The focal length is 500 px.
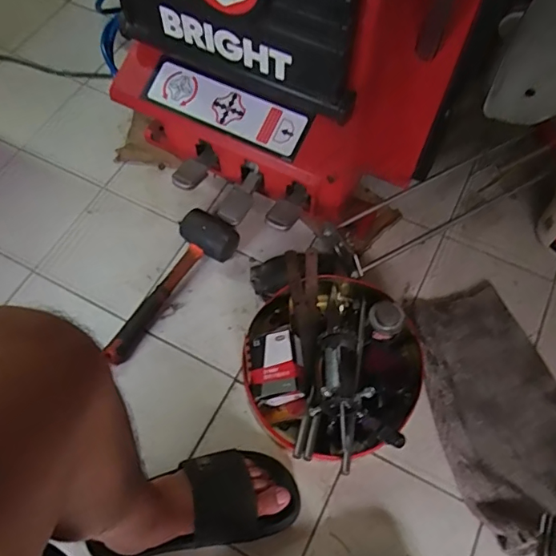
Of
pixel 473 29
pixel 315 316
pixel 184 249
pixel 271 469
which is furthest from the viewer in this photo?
pixel 184 249

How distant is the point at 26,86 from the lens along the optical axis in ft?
3.314

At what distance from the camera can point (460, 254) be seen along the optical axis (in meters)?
0.874

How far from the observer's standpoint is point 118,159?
37.45 inches

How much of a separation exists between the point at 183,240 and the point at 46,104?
18.30 inches

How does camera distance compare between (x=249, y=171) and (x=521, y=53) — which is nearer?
(x=521, y=53)

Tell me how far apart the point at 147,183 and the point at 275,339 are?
0.431 metres

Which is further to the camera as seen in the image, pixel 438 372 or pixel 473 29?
pixel 438 372

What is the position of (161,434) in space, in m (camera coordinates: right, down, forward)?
(-0.170, 0.229, 0.730)

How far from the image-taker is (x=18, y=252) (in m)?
0.860

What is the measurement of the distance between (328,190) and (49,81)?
2.150ft

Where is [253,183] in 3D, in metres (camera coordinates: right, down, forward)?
(-0.043, -0.167, 0.879)

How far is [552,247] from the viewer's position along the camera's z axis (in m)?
0.866

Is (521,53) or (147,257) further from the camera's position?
(147,257)

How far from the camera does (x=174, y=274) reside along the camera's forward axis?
2.679 ft

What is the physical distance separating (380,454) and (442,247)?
37.4 centimetres

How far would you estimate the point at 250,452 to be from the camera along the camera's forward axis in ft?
2.323

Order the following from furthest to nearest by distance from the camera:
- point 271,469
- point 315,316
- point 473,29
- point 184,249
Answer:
point 184,249, point 315,316, point 271,469, point 473,29

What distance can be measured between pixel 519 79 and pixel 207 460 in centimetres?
69.7

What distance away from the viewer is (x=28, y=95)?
1.011m

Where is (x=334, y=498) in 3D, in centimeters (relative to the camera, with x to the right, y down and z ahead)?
(8.0, 31.1, 70.3)

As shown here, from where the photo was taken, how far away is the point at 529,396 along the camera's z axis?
74.5 cm

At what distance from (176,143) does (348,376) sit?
19.67 inches
